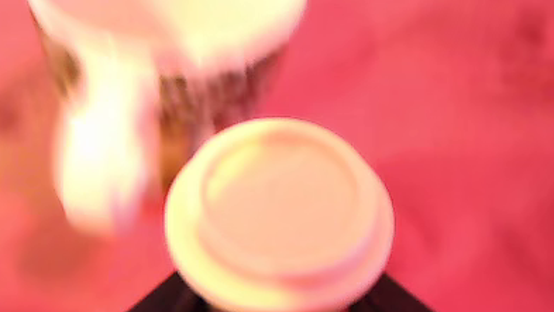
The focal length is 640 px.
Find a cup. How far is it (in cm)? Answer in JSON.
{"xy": [279, 216], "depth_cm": 9.6}
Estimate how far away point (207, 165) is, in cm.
10.0
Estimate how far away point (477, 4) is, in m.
0.288
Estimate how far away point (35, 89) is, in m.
0.238
